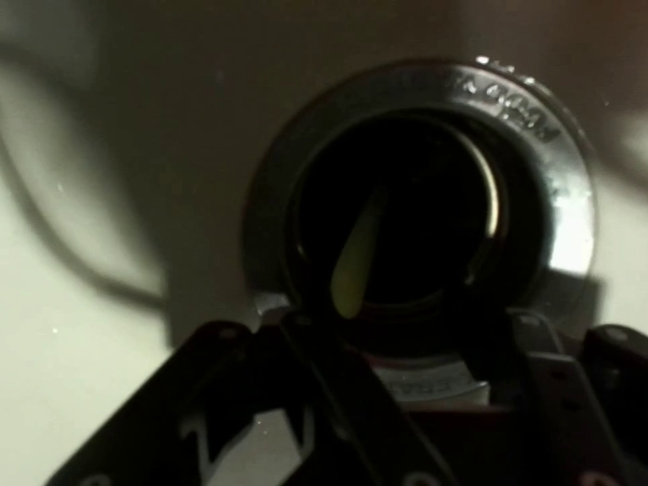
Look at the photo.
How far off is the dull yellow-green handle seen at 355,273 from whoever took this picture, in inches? roughly 7 in
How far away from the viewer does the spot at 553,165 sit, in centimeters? roughly 16 cm
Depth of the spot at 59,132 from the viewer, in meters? roughly 0.14 m
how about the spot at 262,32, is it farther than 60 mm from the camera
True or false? true
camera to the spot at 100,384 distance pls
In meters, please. roughly 0.16 m
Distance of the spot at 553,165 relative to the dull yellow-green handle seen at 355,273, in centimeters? roughly 7 cm
